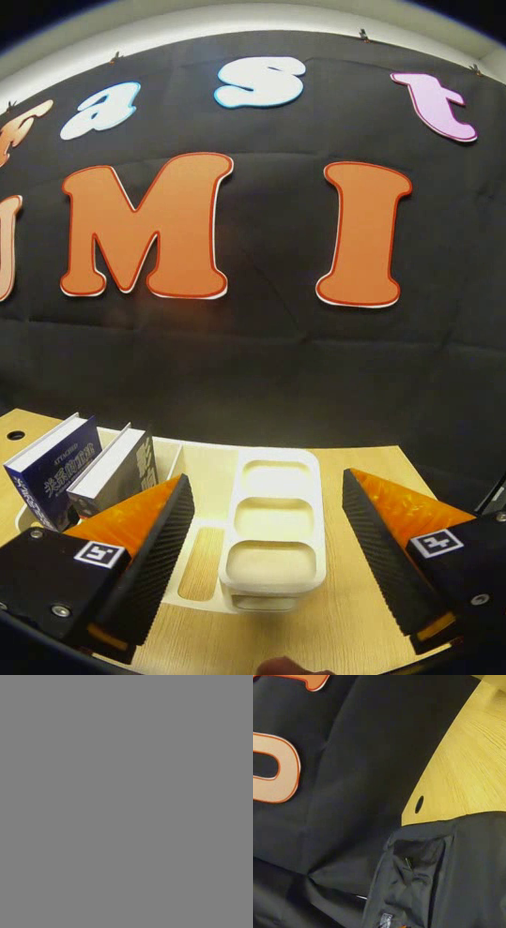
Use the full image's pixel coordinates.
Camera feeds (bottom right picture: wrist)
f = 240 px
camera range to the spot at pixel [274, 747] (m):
0.715
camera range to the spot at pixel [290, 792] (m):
0.839
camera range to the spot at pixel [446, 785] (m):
0.544
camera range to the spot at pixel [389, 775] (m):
0.806
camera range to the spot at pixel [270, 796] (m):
0.846
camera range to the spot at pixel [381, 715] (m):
0.670
